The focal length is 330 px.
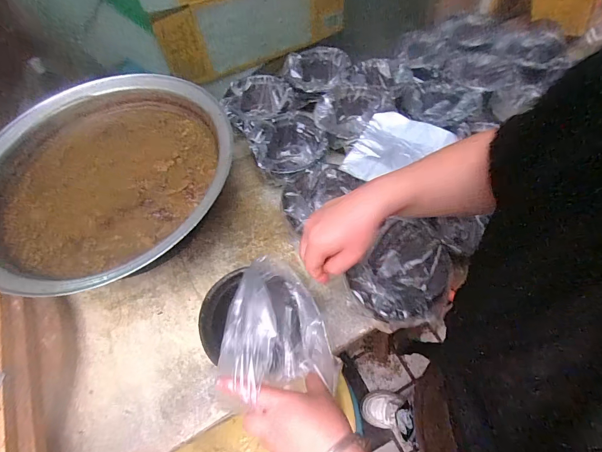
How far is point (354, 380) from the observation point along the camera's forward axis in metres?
1.20

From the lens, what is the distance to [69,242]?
528mm

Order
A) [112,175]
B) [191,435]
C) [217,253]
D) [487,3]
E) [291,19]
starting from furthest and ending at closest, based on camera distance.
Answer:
[291,19] → [487,3] → [217,253] → [112,175] → [191,435]

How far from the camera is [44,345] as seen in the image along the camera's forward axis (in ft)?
1.78

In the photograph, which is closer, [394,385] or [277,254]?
[277,254]

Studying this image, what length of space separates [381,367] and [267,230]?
0.84 m

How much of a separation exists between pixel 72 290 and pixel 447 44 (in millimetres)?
1059

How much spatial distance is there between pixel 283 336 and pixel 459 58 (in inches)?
32.95

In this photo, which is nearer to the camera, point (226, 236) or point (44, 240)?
point (44, 240)

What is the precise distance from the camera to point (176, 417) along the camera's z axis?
52.2 centimetres

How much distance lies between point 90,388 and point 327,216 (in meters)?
0.50

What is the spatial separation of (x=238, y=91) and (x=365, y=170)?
38.2cm

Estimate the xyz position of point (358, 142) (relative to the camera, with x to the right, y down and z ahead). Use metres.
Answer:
(0.113, -0.165, 0.647)

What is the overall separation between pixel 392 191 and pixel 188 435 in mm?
472

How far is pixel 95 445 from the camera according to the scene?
0.51 m

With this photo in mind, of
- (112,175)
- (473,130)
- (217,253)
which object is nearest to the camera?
(112,175)

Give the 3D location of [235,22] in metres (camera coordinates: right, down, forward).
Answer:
(-0.199, -0.626, 0.998)

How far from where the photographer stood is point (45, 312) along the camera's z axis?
558mm

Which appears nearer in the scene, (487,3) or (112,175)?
(112,175)

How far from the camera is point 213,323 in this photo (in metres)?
0.49

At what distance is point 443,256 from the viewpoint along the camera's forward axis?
0.53 meters

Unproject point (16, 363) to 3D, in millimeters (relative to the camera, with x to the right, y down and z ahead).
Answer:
(-433, 209, 505)

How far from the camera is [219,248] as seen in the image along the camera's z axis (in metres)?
0.66
